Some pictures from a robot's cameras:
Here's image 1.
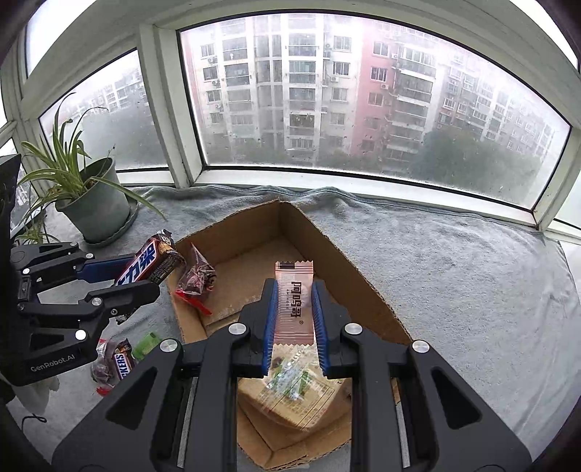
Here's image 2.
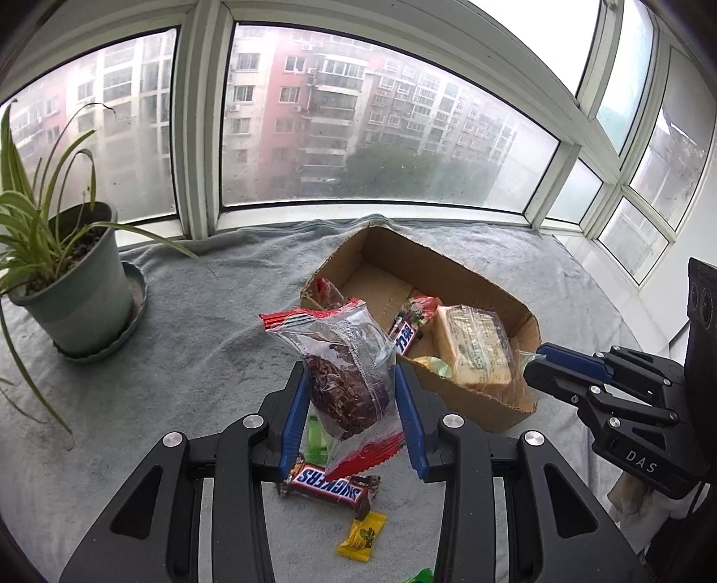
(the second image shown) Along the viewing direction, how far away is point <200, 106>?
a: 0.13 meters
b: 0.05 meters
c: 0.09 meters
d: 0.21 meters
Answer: d
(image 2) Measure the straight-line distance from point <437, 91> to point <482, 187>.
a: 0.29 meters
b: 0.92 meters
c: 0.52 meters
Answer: a
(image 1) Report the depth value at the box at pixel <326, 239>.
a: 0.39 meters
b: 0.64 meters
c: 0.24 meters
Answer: c
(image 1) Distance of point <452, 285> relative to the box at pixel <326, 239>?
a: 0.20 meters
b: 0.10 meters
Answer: a
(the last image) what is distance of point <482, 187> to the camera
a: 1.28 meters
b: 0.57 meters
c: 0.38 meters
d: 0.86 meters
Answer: b
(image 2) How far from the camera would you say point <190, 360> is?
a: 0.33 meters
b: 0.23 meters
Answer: b
